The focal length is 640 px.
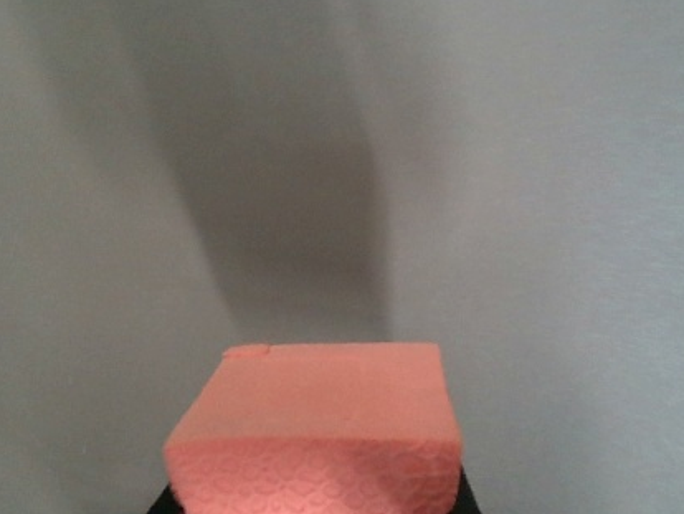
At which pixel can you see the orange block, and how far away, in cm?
[314, 496], 12.6 cm

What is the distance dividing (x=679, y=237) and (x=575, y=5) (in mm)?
85

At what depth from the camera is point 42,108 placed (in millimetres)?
253

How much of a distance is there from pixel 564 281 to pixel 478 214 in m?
0.040

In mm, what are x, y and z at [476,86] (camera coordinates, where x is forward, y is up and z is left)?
(214, 57, -45)

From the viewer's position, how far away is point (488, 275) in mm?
235

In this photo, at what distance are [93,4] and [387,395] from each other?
0.183m

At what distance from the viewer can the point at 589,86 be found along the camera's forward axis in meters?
0.205

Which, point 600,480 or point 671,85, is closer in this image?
point 671,85

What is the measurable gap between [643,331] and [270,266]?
142 millimetres

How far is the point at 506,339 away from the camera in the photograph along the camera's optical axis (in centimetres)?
24.2

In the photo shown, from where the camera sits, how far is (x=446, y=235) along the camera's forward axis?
0.233 m

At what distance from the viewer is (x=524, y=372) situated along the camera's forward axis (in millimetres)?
245

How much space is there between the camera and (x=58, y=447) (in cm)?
31.1

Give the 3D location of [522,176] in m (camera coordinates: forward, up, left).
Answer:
(0.220, 0.028, -0.063)

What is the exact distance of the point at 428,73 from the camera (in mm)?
216

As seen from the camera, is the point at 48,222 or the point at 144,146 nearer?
the point at 144,146

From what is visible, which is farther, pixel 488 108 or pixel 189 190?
pixel 189 190
